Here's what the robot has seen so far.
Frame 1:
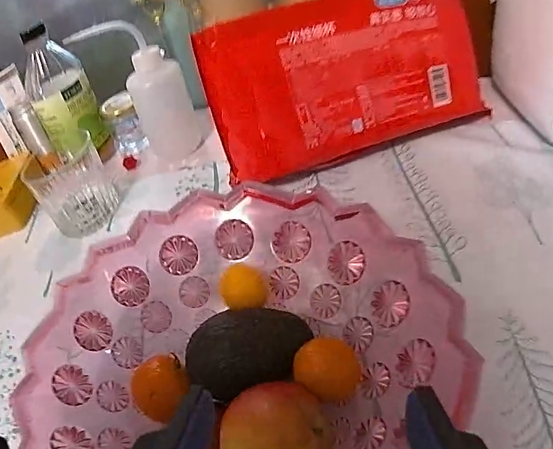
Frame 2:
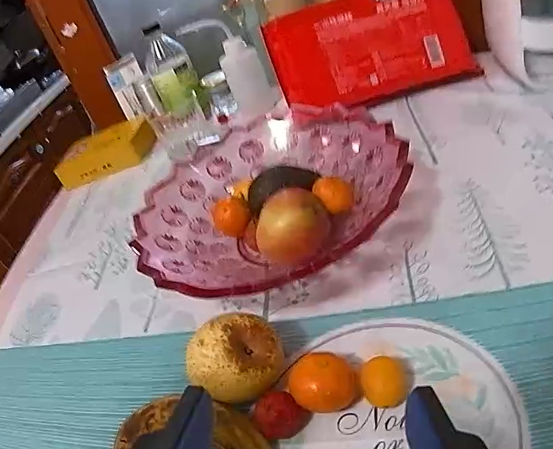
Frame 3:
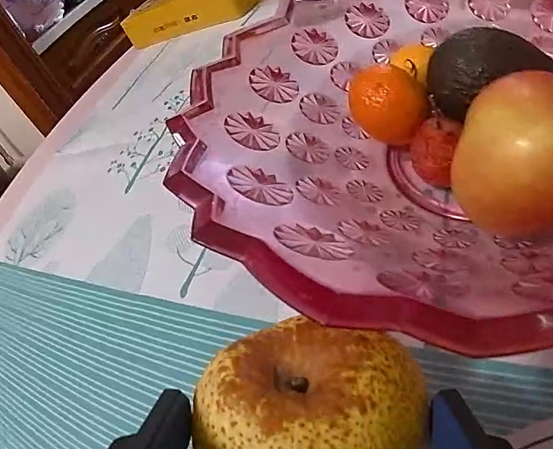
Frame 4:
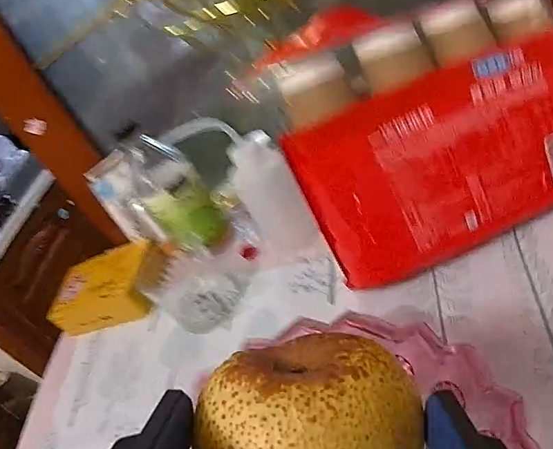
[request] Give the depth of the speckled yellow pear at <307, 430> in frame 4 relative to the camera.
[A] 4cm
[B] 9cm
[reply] [B]
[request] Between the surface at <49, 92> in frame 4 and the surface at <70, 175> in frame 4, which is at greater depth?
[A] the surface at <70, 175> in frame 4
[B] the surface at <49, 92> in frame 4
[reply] [A]
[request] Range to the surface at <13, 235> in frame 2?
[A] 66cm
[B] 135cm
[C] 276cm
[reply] [B]
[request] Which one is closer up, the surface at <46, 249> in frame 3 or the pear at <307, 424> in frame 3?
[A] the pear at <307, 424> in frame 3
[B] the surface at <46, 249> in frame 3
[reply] [A]
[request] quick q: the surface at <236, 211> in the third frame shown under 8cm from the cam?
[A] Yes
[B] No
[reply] [B]
